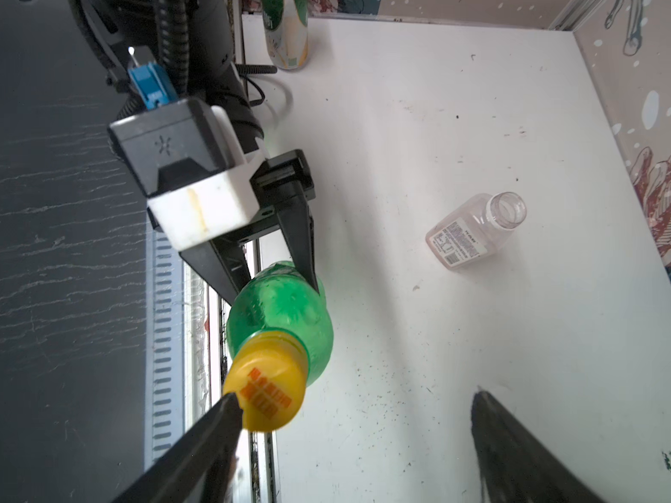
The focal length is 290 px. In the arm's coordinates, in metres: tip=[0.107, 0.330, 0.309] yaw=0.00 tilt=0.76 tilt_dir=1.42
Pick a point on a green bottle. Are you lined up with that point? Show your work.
Green bottle: at (289, 358)
Spot straight below the gripper: (325, 353)
Error right in the image ~ -0.024 m
Error up in the image ~ 0.014 m
Image right, in the arm's axes = (cos(yaw), sin(yaw)) = (cos(0.00), sin(0.00)) = (1.000, 0.000)
Image up, in the arm's axes = (-sin(yaw), cos(yaw)) = (0.000, 1.000)
Move = error right * image right + error up * image up = -0.024 * (1.000, 0.000) + 0.014 * (0.000, 1.000) = (-0.024, 0.014) m
New position = tip + move = (0.107, 0.330) + (-0.024, 0.014) = (0.083, 0.344) m
Distance to move = sqrt((-0.024)**2 + 0.014**2) = 0.028 m
Lined up (within 0.02 m)? 0.028 >= 0.02, so no
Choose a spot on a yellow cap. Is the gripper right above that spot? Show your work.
Yellow cap: at (266, 377)
Spot straight below the gripper: (325, 353)
Error right in the image ~ -0.032 m
Error up in the image ~ 0.008 m (measured parallel to the ground, though from here the point appears below the landing spot)
Image right, in the arm's axes = (cos(yaw), sin(yaw)) = (cos(0.00), sin(0.00)) = (1.000, 0.000)
Image up, in the arm's axes = (-sin(yaw), cos(yaw)) = (0.000, 1.000)
Move = error right * image right + error up * image up = -0.032 * (1.000, 0.000) + 0.008 * (0.000, 1.000) = (-0.032, 0.008) m
New position = tip + move = (0.107, 0.330) + (-0.032, 0.008) = (0.075, 0.338) m
Distance to move = sqrt((-0.032)**2 + 0.008**2) = 0.033 m
Lined up (within 0.02 m)? 0.033 >= 0.02, so no
